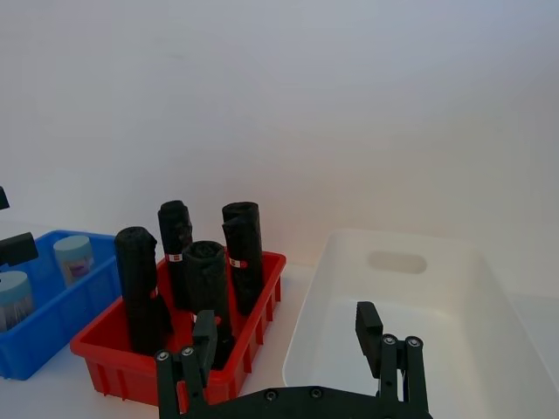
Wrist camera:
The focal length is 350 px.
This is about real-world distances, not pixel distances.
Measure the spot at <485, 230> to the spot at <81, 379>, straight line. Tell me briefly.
Straight line: 57.2 centimetres.
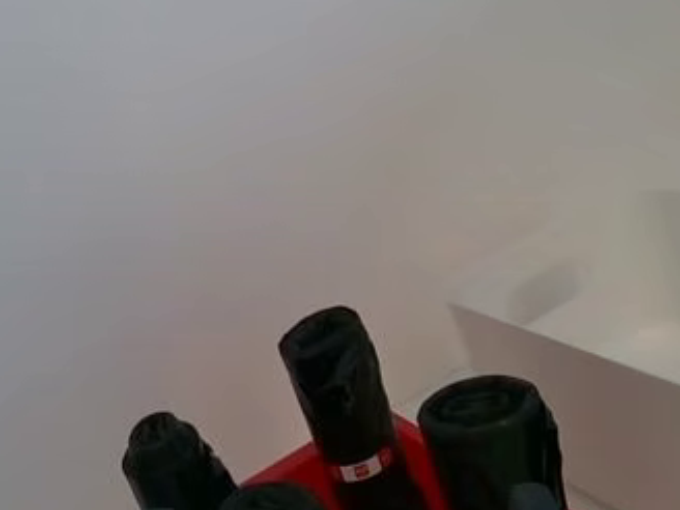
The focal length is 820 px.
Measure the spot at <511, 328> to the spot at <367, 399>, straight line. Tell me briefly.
Straight line: 10.5 centimetres.
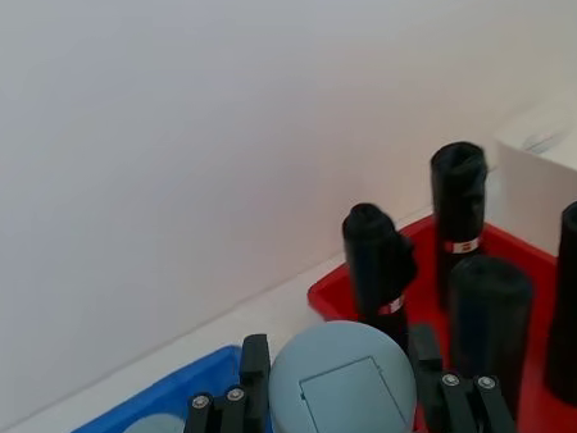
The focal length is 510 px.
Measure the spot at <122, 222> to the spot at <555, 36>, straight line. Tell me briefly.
Straight line: 56.3 centimetres.
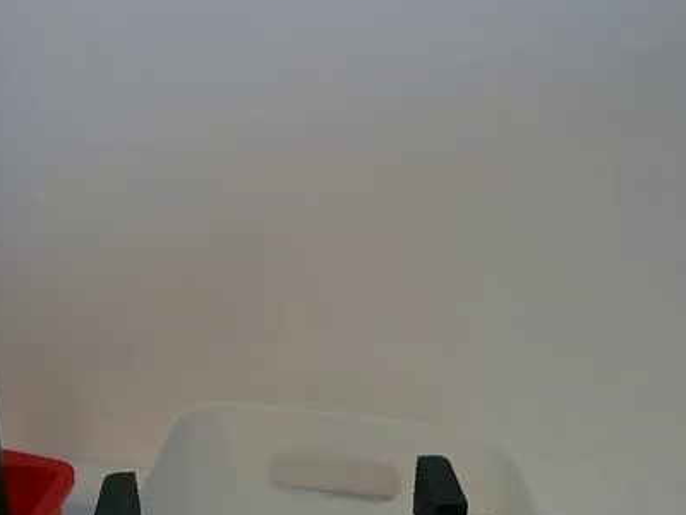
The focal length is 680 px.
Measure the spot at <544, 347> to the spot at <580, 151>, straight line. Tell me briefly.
Straight line: 13.0 centimetres.
